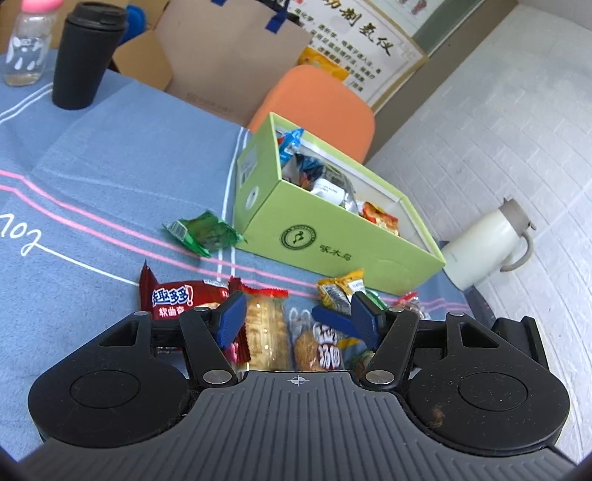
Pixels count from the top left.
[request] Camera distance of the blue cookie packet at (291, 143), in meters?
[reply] The camera is 0.297 meters from the blue cookie packet at (291, 143).
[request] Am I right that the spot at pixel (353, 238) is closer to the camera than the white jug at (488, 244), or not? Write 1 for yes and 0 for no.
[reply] 1
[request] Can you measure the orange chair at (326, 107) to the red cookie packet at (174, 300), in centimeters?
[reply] 69.5 centimeters or so.
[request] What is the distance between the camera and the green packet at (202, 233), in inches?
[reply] 8.5 inches from the camera.
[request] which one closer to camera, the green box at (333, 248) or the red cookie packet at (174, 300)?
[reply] I'd say the red cookie packet.
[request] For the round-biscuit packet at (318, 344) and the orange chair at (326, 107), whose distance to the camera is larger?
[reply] The orange chair lies farther out.
